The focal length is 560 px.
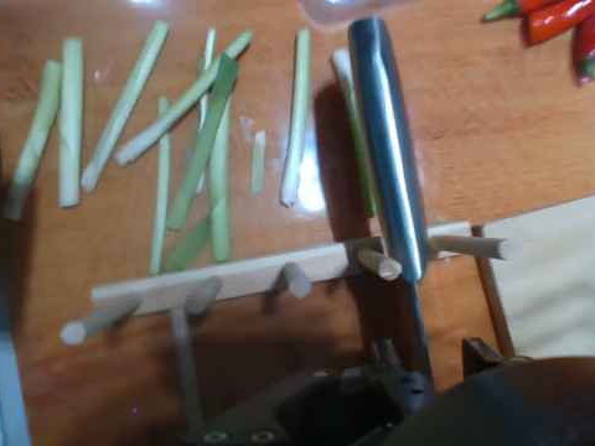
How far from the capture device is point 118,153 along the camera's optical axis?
0.326 metres

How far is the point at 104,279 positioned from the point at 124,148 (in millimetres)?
75

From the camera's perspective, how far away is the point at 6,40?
323mm

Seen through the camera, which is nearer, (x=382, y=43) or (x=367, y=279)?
(x=382, y=43)

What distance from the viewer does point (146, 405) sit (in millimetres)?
323

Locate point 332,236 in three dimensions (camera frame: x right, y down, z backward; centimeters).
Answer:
(2.1, 0.8, -33.1)

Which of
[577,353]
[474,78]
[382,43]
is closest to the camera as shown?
[382,43]

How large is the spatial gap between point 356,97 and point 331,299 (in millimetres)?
131

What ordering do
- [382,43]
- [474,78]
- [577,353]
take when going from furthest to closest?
1. [474,78]
2. [577,353]
3. [382,43]

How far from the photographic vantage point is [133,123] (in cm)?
32.7

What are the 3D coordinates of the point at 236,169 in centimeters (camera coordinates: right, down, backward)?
(-3.6, -3.1, -32.9)

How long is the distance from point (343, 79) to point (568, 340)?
0.200 metres

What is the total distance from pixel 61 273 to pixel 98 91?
105mm

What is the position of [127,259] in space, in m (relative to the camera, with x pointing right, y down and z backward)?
(-0.096, 0.021, -0.325)

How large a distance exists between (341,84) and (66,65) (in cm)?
15.4

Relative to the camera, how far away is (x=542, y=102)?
34.1 cm

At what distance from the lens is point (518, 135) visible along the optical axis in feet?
1.112

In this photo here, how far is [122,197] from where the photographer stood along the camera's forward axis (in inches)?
12.86

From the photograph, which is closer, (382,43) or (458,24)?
(382,43)

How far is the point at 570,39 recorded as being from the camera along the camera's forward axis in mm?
343

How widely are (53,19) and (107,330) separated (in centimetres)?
17.7

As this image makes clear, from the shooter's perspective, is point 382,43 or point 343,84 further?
point 343,84

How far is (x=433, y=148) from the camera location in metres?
0.336
